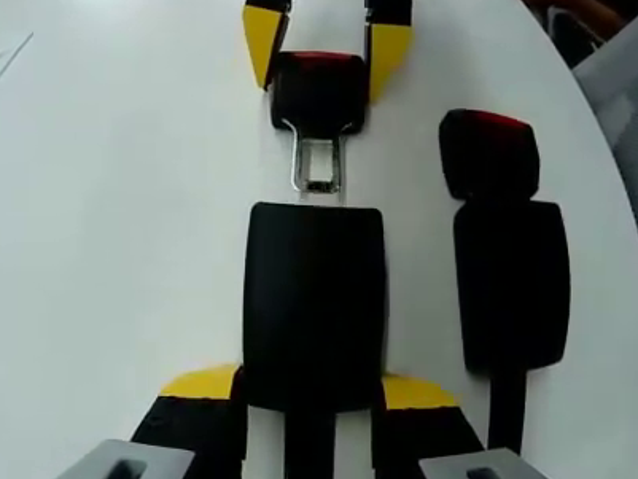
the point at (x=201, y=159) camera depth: 164mm
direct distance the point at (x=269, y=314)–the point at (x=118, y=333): 81mm
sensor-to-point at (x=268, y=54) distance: 160mm
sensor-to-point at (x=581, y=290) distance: 148mm
